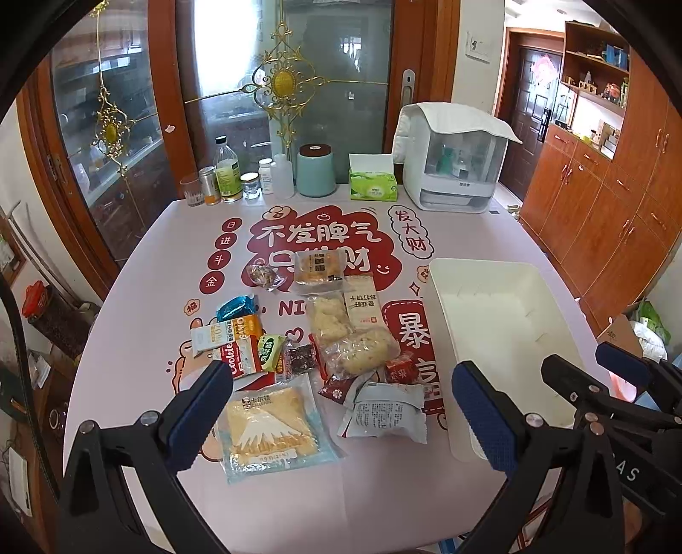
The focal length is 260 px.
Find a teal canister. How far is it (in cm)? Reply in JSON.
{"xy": [316, 181], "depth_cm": 66.6}
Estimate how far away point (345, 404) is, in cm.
32.0
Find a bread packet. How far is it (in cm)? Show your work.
Location: (318, 270)
Edge pixels: (294, 273), (343, 270)
Apparent size = sqrt((343 - 294)^2 + (273 - 270)^2) = 49 px
Physical size ≈ 8.5 cm
Distance from the camera = focal length * physical size / apparent size = 260 * 8.5 / 49 = 45.1 cm
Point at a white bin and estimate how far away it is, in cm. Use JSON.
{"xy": [493, 314], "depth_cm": 43.4}
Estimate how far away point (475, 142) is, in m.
0.52
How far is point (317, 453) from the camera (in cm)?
27.8
